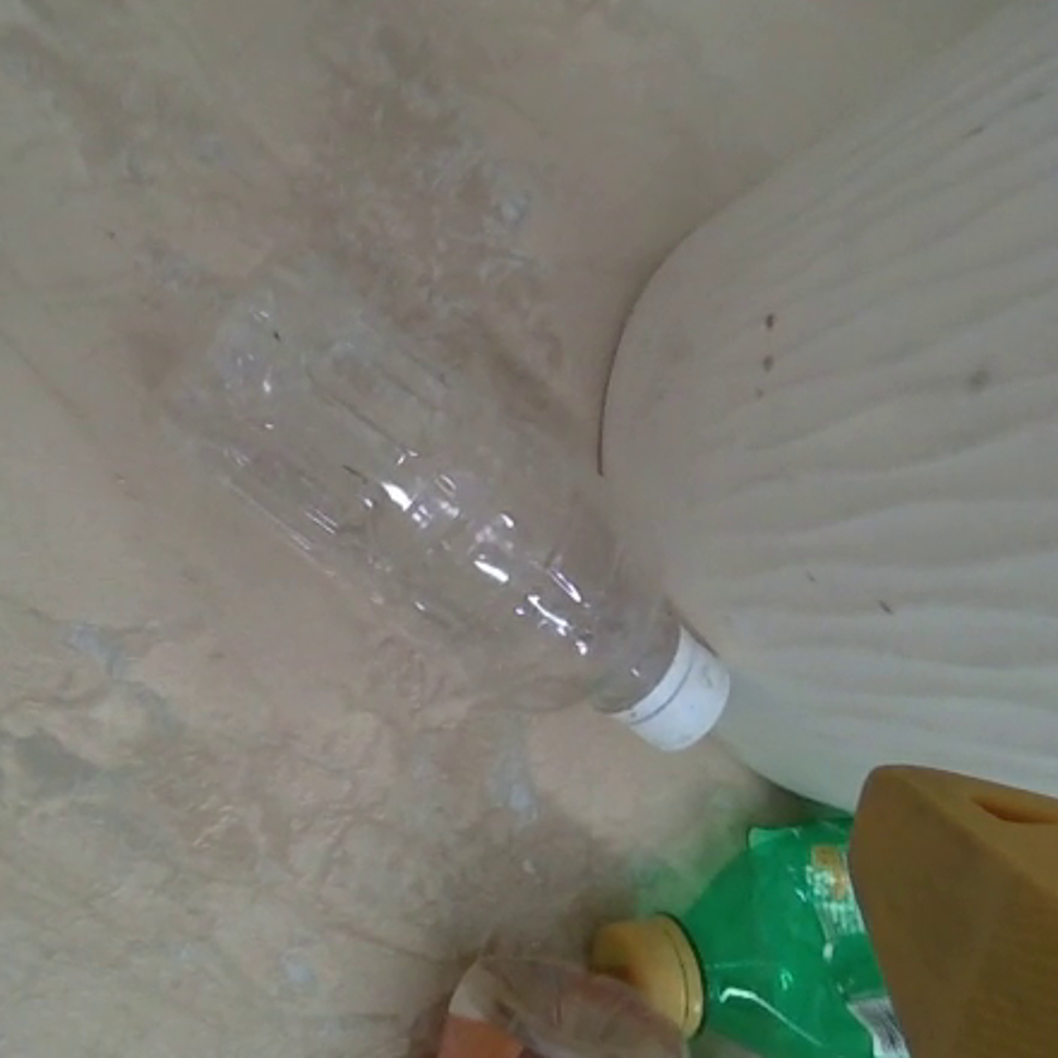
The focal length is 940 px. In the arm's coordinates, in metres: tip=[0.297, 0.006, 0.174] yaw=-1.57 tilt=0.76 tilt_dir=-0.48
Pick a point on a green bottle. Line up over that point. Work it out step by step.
Green bottle: pixel (766, 963)
Where the gripper would land: (158, 726)
Gap right in the image ≈ 0.164 m
Gap up in the image ≈ -0.065 m
Image right, in the arm's axes = (cos(yaw), sin(yaw)) = (cos(-1.57), sin(-1.57)) = (0.001, -1.000)
Image up, in the arm's axes = (-sin(yaw), cos(yaw)) = (1.000, 0.001)
Move = gap right · image right + gap up · image up = 0.164 · (0.001, -1.000) + (-0.065) · (1.000, 0.001) = (-0.065, -0.164) m
Target = tip + move = (0.297, 0.006) + (-0.065, -0.164) = (0.232, -0.158) m
Distance to move = √((-0.065)² + (-0.164)²) = 0.176 m
Lined up before the move (within 0.02 m)? 0.176 ≥ 0.02, so no
